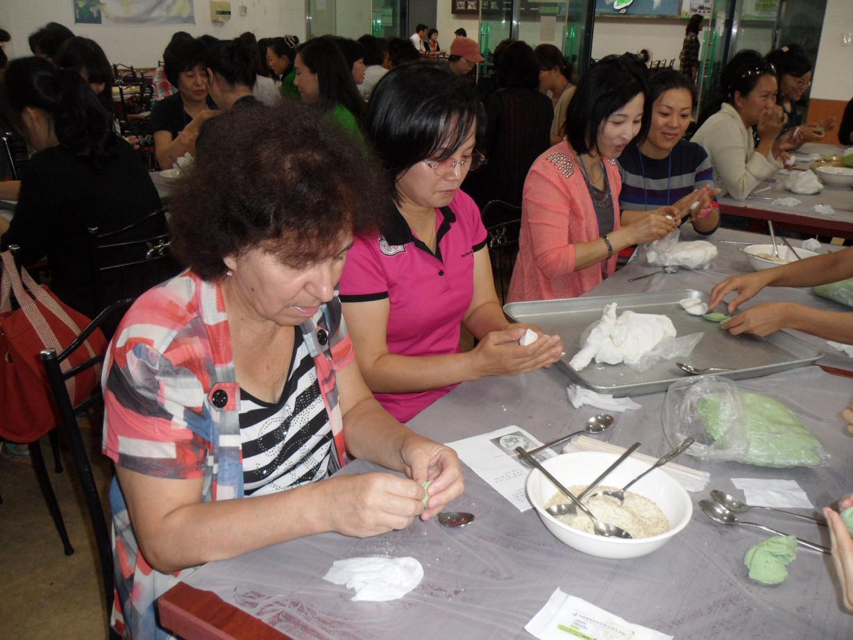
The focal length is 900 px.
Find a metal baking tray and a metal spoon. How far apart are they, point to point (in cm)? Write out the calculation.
Metal baking tray: pixel (662, 374), depth ≈ 157.1 cm
Metal spoon: pixel (731, 519), depth ≈ 121.5 cm
Difference across the image ≈ 17.5 cm
Depth difference = 157.1 − 121.5 = 35.6 cm
Total distance = √(difference across the image² + depth difference²) = √(17.5² + 35.6²) = 39.7 cm
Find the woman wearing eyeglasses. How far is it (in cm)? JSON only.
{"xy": [427, 252], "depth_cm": 174.1}
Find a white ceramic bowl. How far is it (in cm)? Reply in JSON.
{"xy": [618, 477], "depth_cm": 126.0}
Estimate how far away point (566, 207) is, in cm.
219.9
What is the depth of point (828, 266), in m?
1.954
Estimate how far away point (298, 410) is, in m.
1.374
